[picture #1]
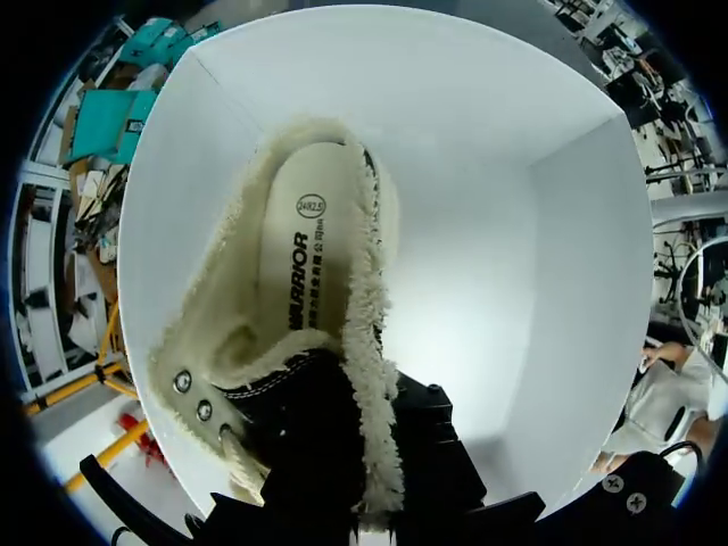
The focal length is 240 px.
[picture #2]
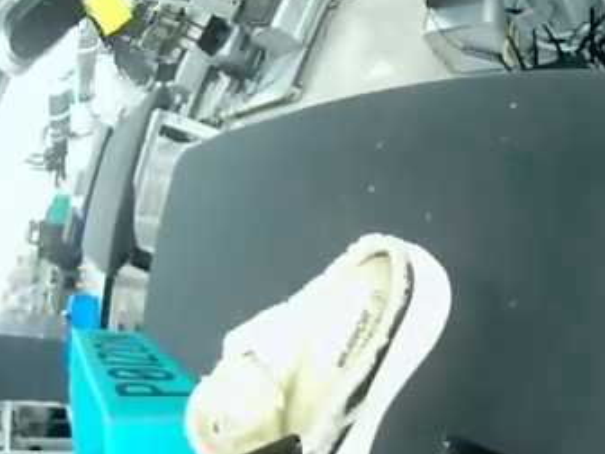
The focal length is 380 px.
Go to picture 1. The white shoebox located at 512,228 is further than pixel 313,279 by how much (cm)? About 10.0 centimetres.
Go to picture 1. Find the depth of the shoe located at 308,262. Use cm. About 10.9 centimetres.
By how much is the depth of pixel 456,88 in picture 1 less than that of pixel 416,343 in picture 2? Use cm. 11.8 centimetres.
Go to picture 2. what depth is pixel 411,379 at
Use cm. About 24.5 centimetres.
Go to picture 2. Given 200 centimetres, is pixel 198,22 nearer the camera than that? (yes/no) No.
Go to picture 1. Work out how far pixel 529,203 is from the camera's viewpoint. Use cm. About 20.9 centimetres.
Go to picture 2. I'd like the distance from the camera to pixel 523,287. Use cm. About 20.4 centimetres.
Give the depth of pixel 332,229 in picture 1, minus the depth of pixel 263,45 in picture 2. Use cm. -186.3 centimetres.
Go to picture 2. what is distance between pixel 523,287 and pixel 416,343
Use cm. About 8.0 centimetres.
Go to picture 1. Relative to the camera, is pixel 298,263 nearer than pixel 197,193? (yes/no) Yes.
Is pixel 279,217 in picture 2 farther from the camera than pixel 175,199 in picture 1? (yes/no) Yes.
